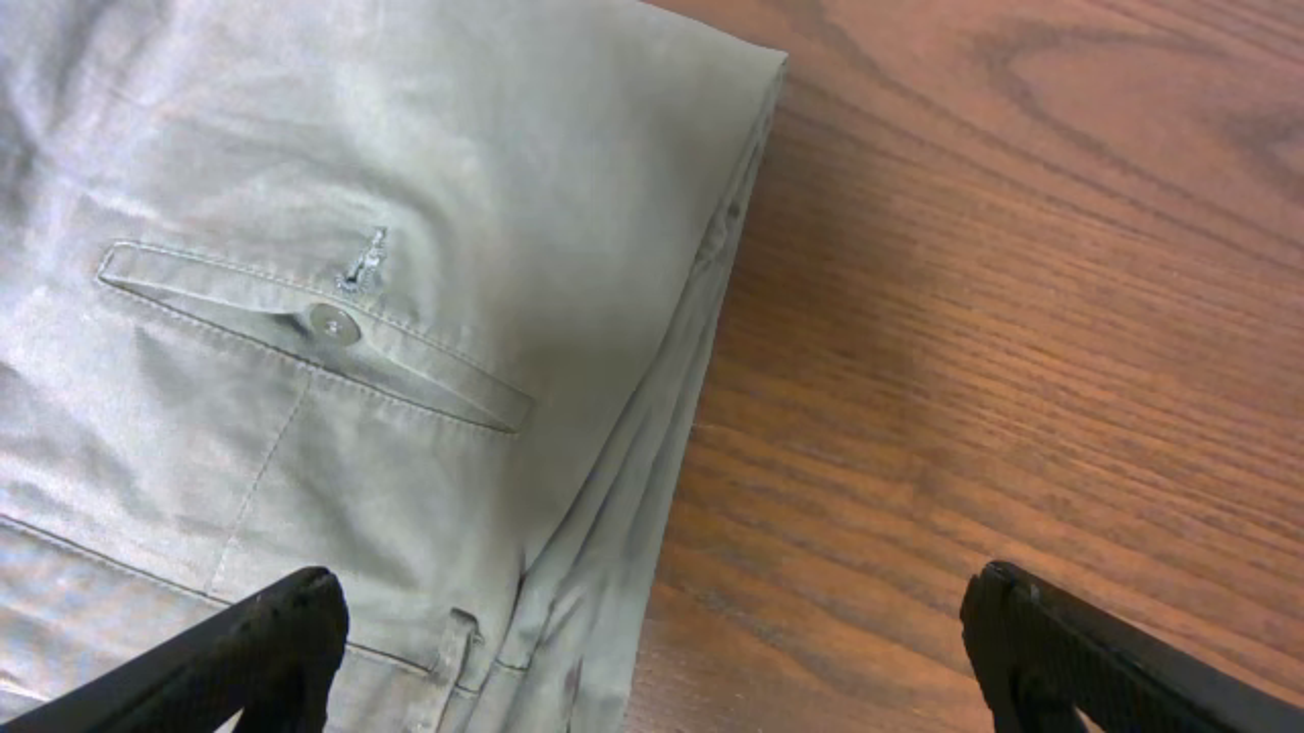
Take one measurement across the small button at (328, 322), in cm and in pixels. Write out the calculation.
Real size ≈ 1.6 cm
Endpoints: (311, 314), (360, 338)
Size in pixels = √((360 - 311)² + (338 - 314)²) = 55 px
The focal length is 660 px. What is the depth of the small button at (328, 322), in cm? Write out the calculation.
Depth = focal length × real size / size in pixels = 660 × 1.6 / 55 = 19.2 cm
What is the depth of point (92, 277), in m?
0.189
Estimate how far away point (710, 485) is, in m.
0.221
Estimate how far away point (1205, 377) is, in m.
0.245
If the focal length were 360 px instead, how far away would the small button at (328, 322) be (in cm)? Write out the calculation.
Depth = focal length × real size / size in pixels = 360 × 1.6 / 55 = 10.5 cm
